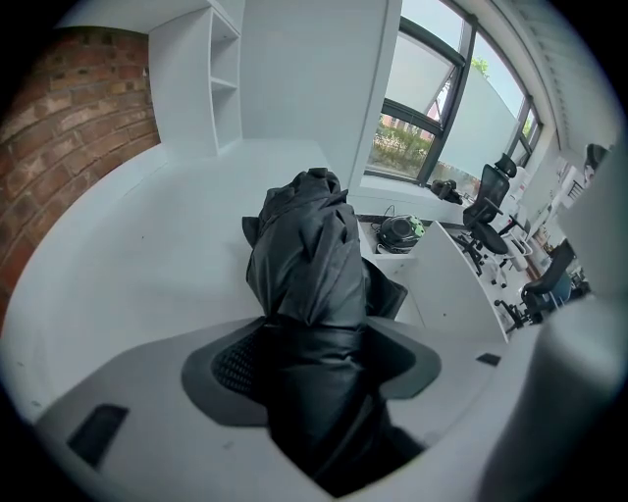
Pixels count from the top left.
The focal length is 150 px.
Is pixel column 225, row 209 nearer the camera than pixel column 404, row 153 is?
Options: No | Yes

Yes

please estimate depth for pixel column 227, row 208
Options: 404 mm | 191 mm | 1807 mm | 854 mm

191 mm

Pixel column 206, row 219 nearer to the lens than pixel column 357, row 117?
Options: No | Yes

Yes

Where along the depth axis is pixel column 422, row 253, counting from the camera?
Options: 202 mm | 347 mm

347 mm

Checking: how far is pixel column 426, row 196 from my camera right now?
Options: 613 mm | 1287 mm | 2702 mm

1287 mm

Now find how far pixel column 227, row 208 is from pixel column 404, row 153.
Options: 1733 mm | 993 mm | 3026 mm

1733 mm

